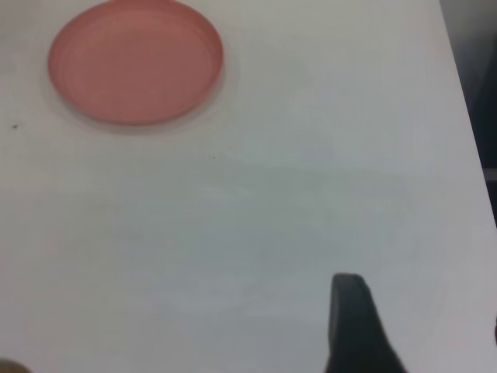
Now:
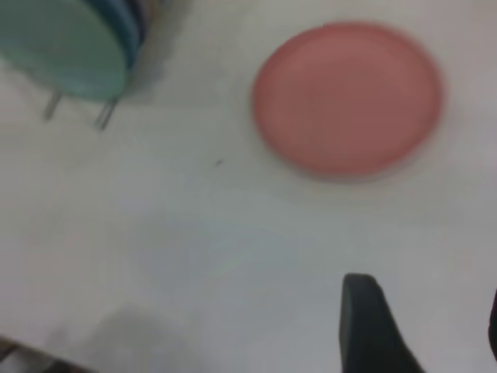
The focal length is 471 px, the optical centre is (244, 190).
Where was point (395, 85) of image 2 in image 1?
[190, 53]
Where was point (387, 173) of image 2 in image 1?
[189, 122]
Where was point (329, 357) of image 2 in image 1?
[148, 276]
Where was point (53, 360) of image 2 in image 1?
out of view
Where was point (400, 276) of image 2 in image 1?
[205, 200]
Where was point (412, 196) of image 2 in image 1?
[211, 138]
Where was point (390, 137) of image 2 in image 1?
[190, 93]
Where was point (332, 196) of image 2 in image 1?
[143, 144]
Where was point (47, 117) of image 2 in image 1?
out of view
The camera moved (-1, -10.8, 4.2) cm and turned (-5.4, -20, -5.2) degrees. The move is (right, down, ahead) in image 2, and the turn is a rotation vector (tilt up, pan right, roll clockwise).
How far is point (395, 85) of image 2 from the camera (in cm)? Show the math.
In image 1: (190, 53)
Lens distortion: small
Corrected for the turn = (190, 53) rotated by (5.4, 20, 5.2) degrees = (373, 2)
Shift in y = 2 - 85 = -83 px
Pixels from centre = 2 - 190 = -188 px
Depth = (focal length * move down - pixels from centre * move ahead) / shift = (471 * (-10.8) - (-188) * 4.2) / (-83) = (-5086.8 - (-789.6)) / (-83) = -4297.2 / (-83) = 51.8 cm
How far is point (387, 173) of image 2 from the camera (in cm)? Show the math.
In image 1: (189, 122)
Lens distortion: small
Corrected for the turn = (189, 122) rotated by (5.4, 20, 5.2) degrees = (365, 76)
Shift in y = 76 - 173 = -97 px
Pixels from centre = 76 - 190 = -114 px
Depth = (focal length * move down - pixels from centre * move ahead) / shift = (471 * (-10.8) - (-114) * 4.2) / (-97) = (-5086.8 - (-478.8)) / (-97) = -4608 / (-97) = 47.5 cm
